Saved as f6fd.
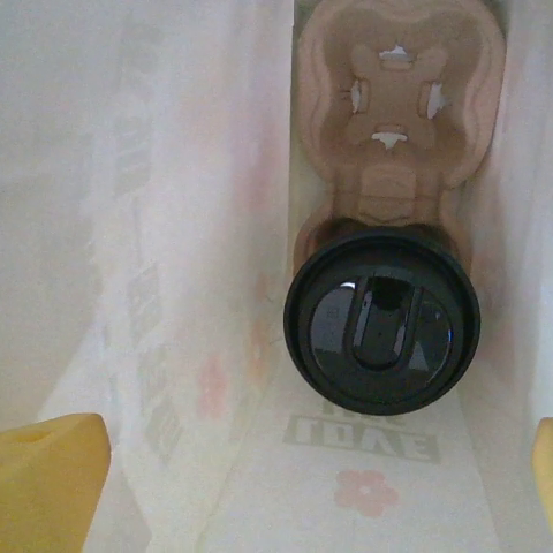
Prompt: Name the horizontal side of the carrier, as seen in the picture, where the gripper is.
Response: left

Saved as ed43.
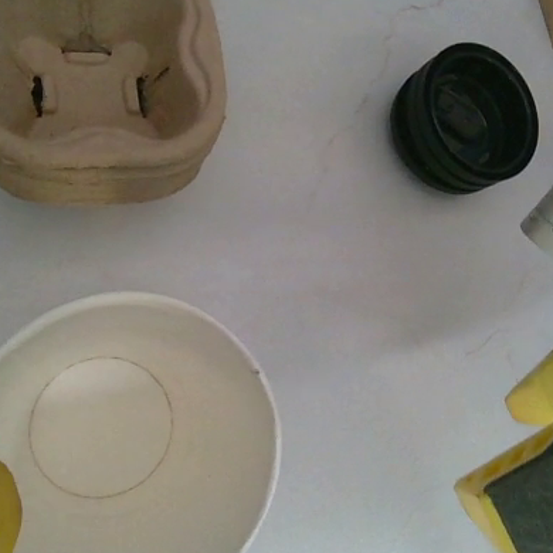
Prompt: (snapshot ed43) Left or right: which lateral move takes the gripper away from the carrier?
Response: right

